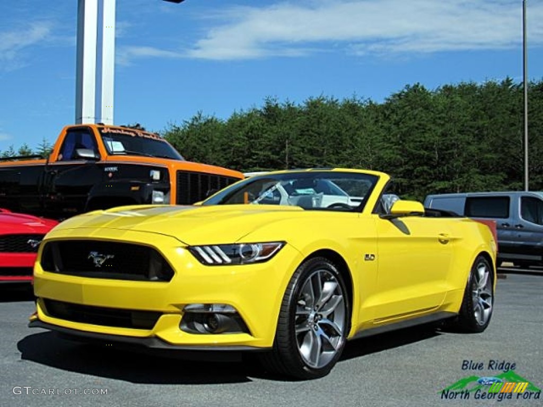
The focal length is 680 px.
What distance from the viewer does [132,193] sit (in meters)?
8.95

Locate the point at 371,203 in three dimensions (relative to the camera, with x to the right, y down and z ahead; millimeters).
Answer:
(780, -2, 5270)

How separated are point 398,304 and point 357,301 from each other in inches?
24.1

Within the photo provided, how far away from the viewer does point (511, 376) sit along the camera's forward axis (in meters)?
4.60

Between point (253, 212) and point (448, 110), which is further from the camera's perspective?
point (448, 110)

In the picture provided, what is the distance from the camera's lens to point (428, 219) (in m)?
5.94

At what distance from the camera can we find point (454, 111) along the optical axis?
38312mm

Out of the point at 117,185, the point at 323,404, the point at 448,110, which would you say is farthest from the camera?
the point at 448,110

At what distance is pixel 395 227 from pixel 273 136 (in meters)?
39.9

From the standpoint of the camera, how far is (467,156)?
37.5 m

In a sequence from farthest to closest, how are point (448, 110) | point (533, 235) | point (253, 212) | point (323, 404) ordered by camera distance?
1. point (448, 110)
2. point (533, 235)
3. point (253, 212)
4. point (323, 404)

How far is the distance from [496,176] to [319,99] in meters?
15.6

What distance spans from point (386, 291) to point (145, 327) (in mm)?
1946

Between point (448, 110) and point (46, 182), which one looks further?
point (448, 110)

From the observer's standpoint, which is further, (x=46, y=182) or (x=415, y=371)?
(x=46, y=182)

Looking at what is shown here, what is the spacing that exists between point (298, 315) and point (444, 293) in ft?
6.80

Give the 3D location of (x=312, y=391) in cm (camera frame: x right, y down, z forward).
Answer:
(24, 112, 404)

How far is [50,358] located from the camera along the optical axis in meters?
4.72

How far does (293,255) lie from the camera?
4188 mm

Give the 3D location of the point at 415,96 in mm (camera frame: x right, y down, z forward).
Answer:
(10129, -7518, 47750)

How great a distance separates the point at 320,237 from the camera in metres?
4.42

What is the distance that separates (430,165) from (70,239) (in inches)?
1402

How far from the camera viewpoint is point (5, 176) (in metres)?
11.0
